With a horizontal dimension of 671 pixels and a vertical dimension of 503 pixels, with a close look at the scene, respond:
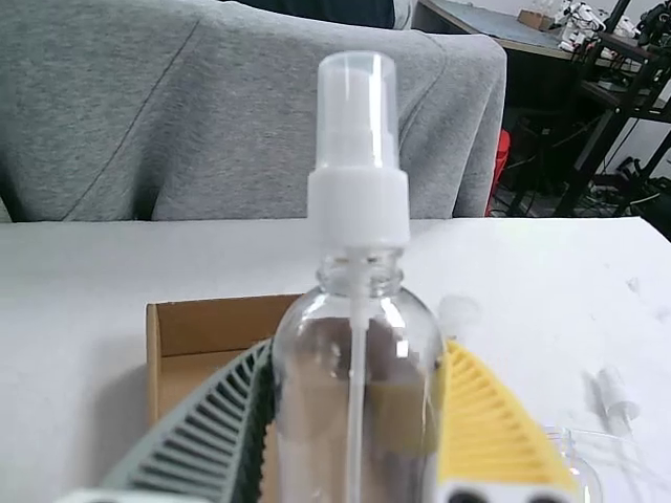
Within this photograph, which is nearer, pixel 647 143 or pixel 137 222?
pixel 137 222

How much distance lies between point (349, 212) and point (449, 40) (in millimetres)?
397

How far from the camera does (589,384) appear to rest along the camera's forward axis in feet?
1.190

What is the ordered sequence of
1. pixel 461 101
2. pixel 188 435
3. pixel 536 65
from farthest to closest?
1. pixel 536 65
2. pixel 461 101
3. pixel 188 435

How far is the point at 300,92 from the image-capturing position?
39.5cm

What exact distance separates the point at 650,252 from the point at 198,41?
1.662 ft

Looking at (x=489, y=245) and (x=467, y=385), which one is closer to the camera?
(x=467, y=385)

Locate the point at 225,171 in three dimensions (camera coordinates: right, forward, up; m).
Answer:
(-0.101, 0.425, 0.074)

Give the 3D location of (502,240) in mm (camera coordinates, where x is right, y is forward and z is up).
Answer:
(173, 498, 14)

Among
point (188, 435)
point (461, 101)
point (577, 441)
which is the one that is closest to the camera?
point (188, 435)

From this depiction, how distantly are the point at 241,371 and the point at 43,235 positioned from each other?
357mm

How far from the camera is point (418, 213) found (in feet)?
1.670

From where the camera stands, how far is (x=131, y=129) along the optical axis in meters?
0.382

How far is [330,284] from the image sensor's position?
0.098 m

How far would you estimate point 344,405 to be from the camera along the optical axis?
0.324ft

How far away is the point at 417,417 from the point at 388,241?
3.8cm

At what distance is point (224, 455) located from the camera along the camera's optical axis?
3.29 inches

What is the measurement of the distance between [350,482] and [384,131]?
75 millimetres

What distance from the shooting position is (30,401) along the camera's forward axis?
0.276 meters

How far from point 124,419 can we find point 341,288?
235 millimetres

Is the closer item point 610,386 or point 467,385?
point 467,385

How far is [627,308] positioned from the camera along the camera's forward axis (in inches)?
17.47

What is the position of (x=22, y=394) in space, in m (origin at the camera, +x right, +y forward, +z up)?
(-0.186, 0.279, -0.083)
